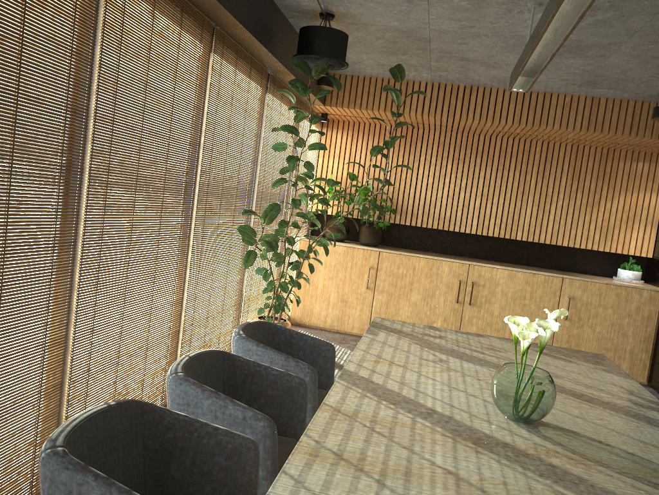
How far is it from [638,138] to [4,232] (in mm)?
6874

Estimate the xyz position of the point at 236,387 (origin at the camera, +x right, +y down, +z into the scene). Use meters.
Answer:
(-0.53, 0.79, 3.23)

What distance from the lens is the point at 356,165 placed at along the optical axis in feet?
28.2

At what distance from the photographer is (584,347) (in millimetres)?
7564

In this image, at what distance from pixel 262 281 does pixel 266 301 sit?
0.36 m

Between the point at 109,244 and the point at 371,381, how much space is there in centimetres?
175

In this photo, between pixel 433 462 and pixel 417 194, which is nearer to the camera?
pixel 433 462

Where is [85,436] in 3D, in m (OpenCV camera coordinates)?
(-0.87, 0.68, 2.04)

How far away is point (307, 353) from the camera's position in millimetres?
4091

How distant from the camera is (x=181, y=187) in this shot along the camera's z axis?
4.26 meters

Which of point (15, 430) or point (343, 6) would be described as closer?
point (15, 430)

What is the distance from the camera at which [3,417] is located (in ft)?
8.97

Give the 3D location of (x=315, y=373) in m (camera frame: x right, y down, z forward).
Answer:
(-0.08, 0.76, 3.46)

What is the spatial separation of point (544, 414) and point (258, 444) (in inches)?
51.5

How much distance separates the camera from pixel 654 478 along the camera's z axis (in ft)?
7.30

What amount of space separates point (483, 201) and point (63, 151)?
6.38 meters

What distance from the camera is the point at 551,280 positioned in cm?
759

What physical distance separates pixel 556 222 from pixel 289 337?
5.42m

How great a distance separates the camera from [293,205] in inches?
222

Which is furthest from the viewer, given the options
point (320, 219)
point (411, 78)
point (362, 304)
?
point (320, 219)

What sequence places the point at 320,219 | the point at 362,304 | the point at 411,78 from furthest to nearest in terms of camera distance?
the point at 320,219 > the point at 362,304 > the point at 411,78

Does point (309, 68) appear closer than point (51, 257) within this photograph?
No

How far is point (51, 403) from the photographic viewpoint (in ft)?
10.1
